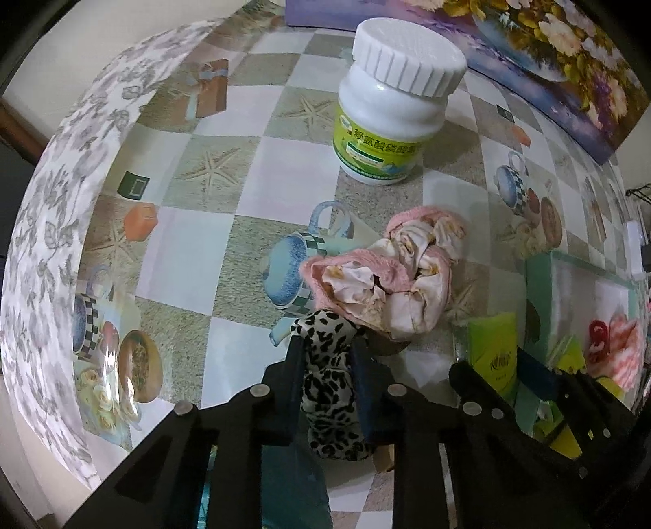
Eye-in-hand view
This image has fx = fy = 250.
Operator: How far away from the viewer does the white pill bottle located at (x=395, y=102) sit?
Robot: 8.0 centimeters
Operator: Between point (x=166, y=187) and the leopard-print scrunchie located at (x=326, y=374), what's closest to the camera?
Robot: The leopard-print scrunchie located at (x=326, y=374)
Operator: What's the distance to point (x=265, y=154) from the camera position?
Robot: 13.6 centimeters
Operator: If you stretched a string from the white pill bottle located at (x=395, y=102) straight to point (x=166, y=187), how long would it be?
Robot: 14.0 centimeters
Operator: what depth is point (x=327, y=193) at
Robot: 13.4 centimeters
